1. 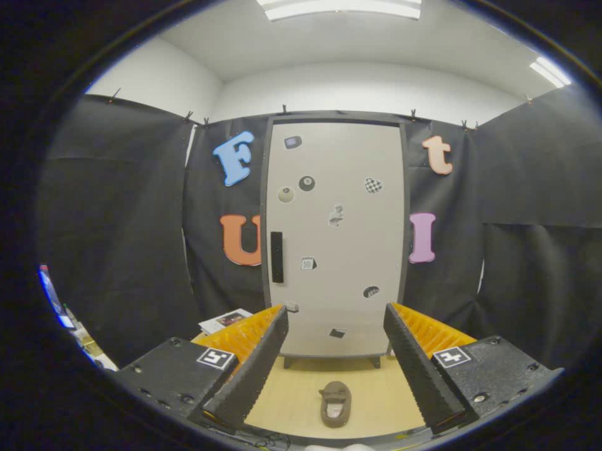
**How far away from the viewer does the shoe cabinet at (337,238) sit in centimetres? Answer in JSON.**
{"value_cm": 51.3}

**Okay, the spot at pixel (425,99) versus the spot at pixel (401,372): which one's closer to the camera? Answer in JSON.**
{"value": "spot at pixel (401,372)"}

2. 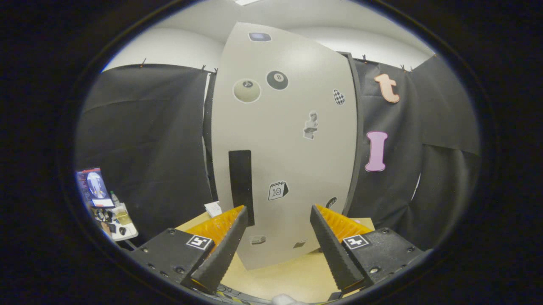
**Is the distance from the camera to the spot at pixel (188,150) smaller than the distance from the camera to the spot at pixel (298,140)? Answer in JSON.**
{"value": false}

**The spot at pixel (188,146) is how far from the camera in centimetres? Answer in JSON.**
{"value_cm": 102.1}

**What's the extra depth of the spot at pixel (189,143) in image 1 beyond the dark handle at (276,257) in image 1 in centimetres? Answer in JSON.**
{"value_cm": 61.2}

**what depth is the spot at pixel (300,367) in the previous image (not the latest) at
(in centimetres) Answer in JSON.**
{"value_cm": 59.8}

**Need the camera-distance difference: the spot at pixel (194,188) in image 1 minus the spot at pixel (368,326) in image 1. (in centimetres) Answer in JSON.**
{"value_cm": 63.8}

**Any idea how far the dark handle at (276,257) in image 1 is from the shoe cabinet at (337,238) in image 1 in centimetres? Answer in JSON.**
{"value_cm": 16.7}

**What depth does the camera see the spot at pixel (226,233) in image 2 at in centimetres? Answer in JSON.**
{"value_cm": 9.6}

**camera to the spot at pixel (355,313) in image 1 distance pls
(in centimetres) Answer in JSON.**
{"value_cm": 51.1}

